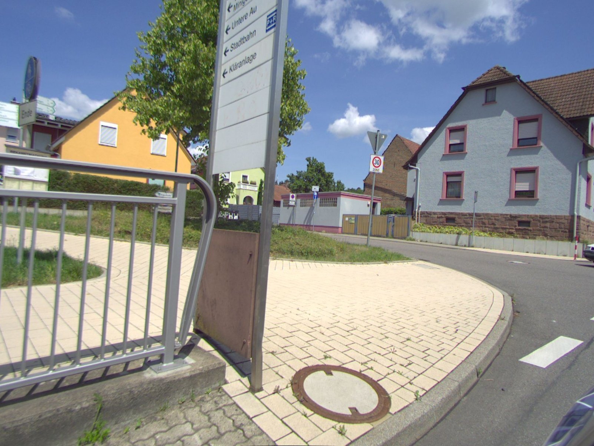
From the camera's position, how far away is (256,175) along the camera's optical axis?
5385 cm

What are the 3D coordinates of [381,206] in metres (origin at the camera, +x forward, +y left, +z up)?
(32.54, -7.43, 1.43)

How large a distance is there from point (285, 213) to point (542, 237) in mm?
21395

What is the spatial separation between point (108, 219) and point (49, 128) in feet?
69.2

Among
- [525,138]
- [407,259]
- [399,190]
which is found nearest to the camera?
[407,259]

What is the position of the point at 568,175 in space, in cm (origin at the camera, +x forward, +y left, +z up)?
(1929, -1411, 233)

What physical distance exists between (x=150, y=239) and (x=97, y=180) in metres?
13.4

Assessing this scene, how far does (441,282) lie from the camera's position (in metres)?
7.74

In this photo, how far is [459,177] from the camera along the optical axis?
2342cm

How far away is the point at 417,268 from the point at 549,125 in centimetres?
1576

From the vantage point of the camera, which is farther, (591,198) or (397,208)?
(397,208)

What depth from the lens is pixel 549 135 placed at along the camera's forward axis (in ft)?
65.4

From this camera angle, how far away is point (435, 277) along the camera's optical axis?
28.0ft

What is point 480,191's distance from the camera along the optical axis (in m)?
22.3

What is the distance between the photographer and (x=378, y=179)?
39768 mm

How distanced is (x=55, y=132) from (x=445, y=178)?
1091 inches

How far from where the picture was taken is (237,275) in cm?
660

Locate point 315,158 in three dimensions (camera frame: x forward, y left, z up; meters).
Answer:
(56.30, -2.72, 9.54)

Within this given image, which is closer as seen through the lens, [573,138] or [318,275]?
[318,275]

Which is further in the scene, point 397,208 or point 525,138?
point 397,208

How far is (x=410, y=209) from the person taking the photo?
2848 cm

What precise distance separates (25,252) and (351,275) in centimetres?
582

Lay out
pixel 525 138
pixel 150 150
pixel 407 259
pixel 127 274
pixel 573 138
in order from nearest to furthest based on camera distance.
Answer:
pixel 127 274 < pixel 407 259 < pixel 573 138 < pixel 525 138 < pixel 150 150
